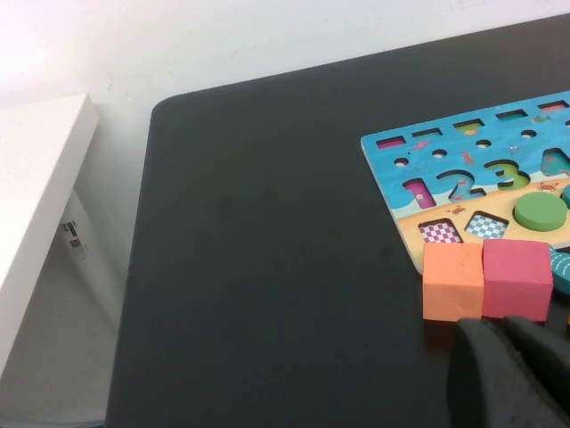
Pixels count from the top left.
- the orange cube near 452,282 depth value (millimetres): 315
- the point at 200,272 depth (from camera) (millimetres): 392
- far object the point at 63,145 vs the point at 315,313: point at 63,145
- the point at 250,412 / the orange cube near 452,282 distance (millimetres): 137
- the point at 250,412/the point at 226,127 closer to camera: point at 250,412
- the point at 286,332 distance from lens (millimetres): 339
